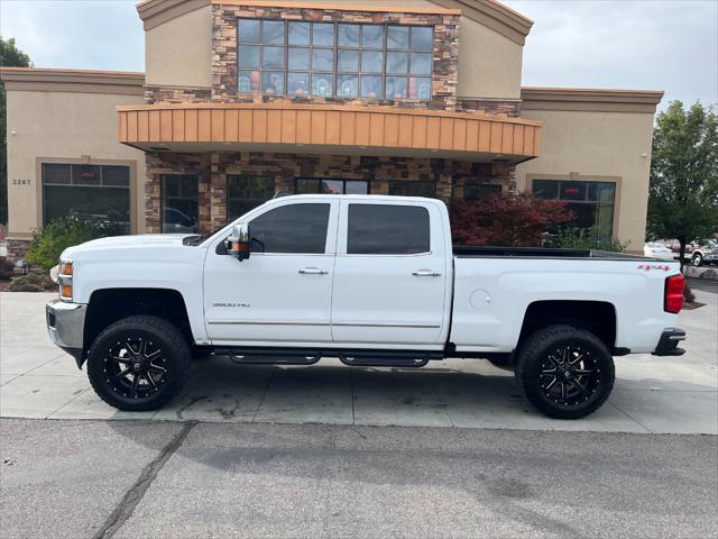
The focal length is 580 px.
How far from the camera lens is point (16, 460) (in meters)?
4.43

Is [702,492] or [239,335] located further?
[239,335]

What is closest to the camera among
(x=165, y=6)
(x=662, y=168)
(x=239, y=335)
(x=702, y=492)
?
(x=702, y=492)

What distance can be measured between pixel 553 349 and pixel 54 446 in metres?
4.48

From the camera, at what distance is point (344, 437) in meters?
5.07

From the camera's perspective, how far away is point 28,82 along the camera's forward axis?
646 inches

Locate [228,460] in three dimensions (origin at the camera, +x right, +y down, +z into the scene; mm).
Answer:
(-1022, 1496, 4516)

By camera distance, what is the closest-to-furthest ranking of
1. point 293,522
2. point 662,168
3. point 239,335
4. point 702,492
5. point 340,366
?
point 293,522
point 702,492
point 239,335
point 340,366
point 662,168

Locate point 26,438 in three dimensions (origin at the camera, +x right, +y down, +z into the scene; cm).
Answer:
(-282, 143, 489)

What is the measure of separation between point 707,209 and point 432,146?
1439cm

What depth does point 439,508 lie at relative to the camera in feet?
12.7

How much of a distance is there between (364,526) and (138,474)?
1.76m

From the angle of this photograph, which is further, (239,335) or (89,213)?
(89,213)

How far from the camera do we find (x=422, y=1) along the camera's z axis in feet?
51.6

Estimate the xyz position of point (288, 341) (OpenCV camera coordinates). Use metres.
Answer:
(-0.67, 0.69, 5.54)

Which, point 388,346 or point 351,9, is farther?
point 351,9

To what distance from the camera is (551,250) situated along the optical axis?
22.4 feet

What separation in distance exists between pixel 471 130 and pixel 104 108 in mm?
10448

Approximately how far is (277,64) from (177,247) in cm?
1136

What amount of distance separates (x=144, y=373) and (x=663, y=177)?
75.8ft

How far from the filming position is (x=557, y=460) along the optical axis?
186 inches

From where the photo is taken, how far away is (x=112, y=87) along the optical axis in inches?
650

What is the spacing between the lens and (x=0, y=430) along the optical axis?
506 cm
